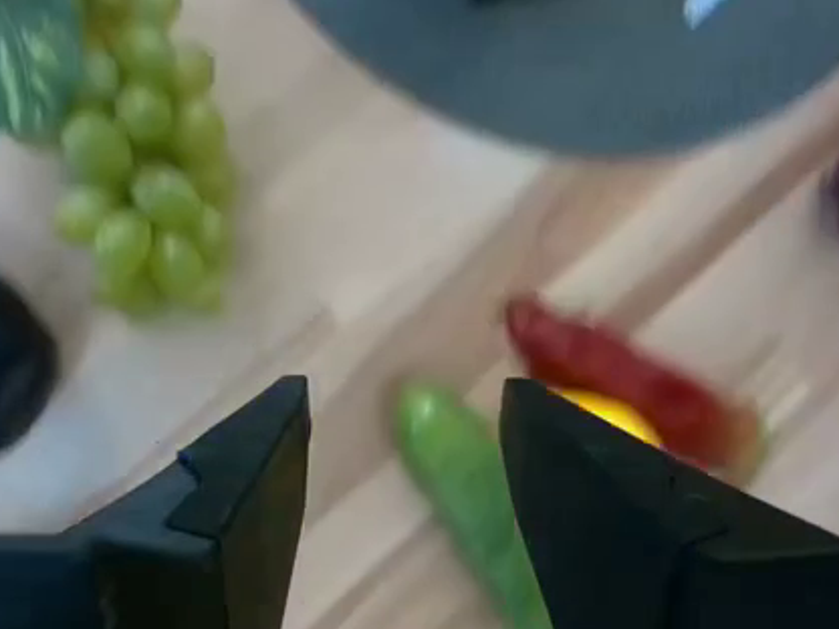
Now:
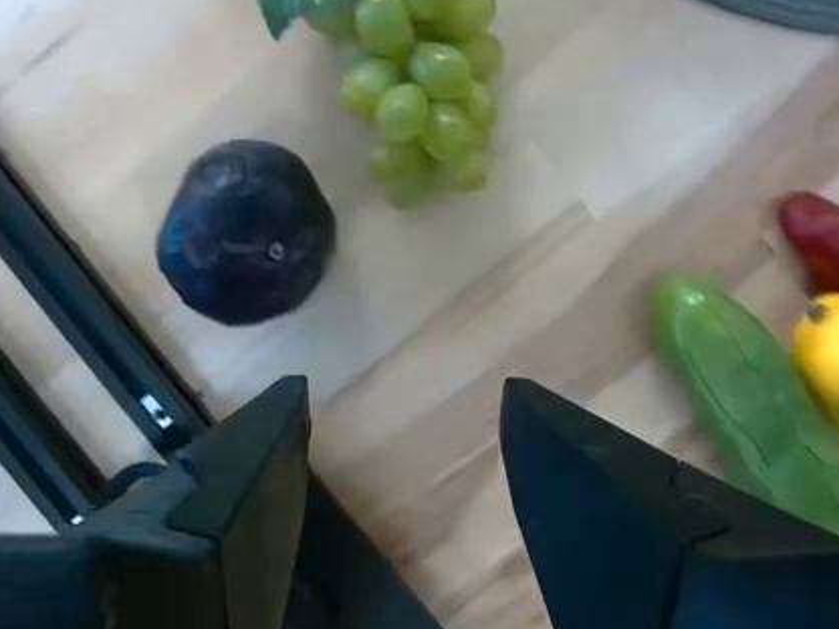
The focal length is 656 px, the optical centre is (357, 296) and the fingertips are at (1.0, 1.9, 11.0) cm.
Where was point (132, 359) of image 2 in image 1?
out of view
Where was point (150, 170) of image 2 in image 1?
out of view
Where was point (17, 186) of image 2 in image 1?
out of view
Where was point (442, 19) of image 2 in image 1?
[165, 141]
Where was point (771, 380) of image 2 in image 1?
[493, 489]
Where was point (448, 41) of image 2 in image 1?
[175, 161]
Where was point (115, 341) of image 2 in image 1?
out of view
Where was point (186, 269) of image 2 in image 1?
out of view
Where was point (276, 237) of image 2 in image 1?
out of view
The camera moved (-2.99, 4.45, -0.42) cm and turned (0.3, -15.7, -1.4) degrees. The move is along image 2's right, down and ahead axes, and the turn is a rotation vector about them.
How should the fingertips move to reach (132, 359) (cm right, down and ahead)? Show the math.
In image 1: out of view, so can't triangulate
Estimated depth ~ 25.7 cm
Right of the camera = (x - centre x) * depth / focal length = (132 - 357) * 25.7 / 656 = -8.8 cm
Down from the camera = (y - centre y) * depth / focal length = (359 - 296) * 25.7 / 656 = 2.5 cm
Offset = (right, down, depth) - fingertips = (-8.8, 2.5, 25.7) - (1.0, 1.9, 11.0) = (-9.8, 0.6, 14.7) cm
Between the fingers? no
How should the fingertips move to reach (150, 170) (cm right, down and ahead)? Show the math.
In image 1: out of view, so can't triangulate
Estimated depth ~ 26.8 cm
Right of the camera = (x - centre x) * depth / focal length = (150 - 357) * 26.8 / 656 = -8.5 cm
Down from the camera = (y - centre y) * depth / focal length = (170 - 296) * 26.8 / 656 = -5.1 cm
Offset = (right, down, depth) - fingertips = (-8.5, -5.1, 26.8) - (1.0, 1.9, 11.0) = (-9.5, -7.0, 15.8) cm
Between the fingers? no
